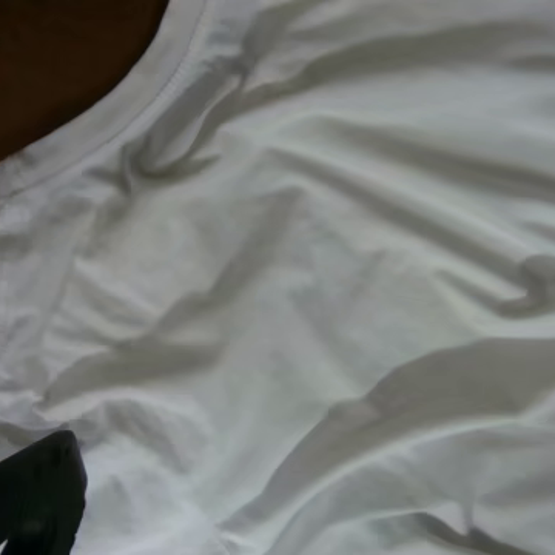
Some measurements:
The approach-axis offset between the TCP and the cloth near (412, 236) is 7 in.
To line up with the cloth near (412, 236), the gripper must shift right.
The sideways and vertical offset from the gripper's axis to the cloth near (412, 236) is 2 in right and 1 in down.
